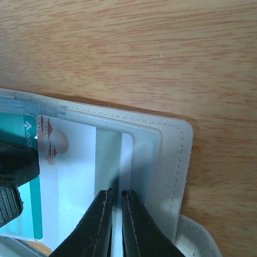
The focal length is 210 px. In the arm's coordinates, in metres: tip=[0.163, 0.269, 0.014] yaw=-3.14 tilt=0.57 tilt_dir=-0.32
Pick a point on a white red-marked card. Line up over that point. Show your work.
White red-marked card: pixel (71, 176)
Going straight down, the gripper lands at: (118, 200)
Offset right in the picture ≈ -0.028 m
Offset up in the picture ≈ 0.004 m
Picture right, in the arm's axes = (cos(yaw), sin(yaw)) = (cos(-3.14), sin(-3.14)) = (-1.000, -0.002)
Picture up, in the arm's axes = (-sin(yaw), cos(yaw)) = (0.002, -1.000)
Move = offset right × picture right + offset up × picture up = -0.028 × (-1.000, -0.002) + 0.004 × (0.002, -1.000) = (0.028, -0.004) m
Target = tip + move = (0.163, 0.269) + (0.028, -0.004) = (0.191, 0.265) m
Distance to move = √(0.028² + (-0.004)²) = 0.028 m
Lined up already (within 0.02 m)? 0.028 ≥ 0.02, so no
